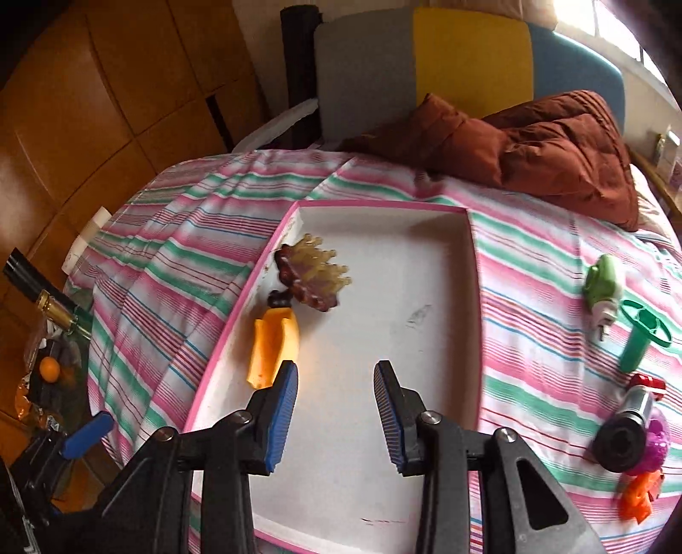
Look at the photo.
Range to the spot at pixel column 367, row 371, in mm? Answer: Estimated at 186mm.
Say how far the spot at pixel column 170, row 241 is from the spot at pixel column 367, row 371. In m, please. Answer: roughly 0.350m
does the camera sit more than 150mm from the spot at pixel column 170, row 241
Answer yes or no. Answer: Yes.
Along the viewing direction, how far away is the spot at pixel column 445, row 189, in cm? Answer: The spot at pixel column 445, row 189 sits about 28.2cm away.
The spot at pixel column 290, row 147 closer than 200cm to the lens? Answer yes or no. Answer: Yes.
